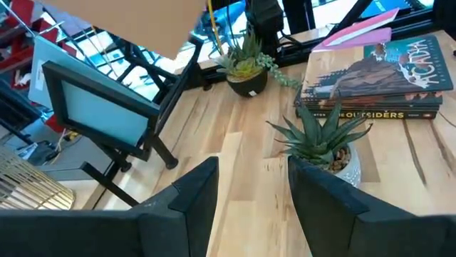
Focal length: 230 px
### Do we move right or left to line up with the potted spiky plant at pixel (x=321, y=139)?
right

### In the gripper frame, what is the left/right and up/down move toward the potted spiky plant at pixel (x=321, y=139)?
10.7 centimetres to the right and 5.6 centimetres down

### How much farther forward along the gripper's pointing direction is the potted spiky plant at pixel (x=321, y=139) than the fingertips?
17.8 centimetres

